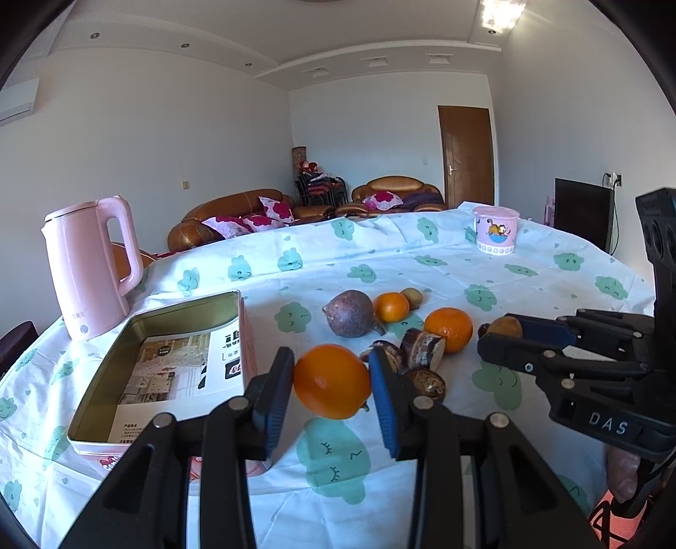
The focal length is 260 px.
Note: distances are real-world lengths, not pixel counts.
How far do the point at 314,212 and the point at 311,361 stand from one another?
3.490m

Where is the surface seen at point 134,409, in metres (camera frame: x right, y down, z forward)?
(-0.181, 0.111, 0.167)

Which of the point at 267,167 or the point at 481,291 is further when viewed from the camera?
the point at 267,167

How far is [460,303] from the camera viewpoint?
290mm

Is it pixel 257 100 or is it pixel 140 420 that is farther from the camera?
pixel 257 100

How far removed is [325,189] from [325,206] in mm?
400

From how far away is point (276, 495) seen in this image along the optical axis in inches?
4.47

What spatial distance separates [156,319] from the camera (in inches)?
10.40

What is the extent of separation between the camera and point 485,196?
3523 millimetres

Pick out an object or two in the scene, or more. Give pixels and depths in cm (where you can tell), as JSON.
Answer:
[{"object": "tablecloth", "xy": [549, 278], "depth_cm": 31.5}, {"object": "orange", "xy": [332, 381], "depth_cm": 10.6}, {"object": "open pink tin", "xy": [249, 334]}]

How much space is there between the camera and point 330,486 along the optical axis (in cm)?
11.8

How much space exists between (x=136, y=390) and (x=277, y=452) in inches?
6.64

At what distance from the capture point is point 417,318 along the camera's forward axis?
0.905 feet

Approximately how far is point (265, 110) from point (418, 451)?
4503 millimetres

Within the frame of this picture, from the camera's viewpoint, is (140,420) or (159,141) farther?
(159,141)

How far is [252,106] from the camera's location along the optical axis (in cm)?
303.9

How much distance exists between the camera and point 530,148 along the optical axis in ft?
7.039

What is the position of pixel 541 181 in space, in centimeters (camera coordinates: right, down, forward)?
(251.1, -128.6, 211.7)
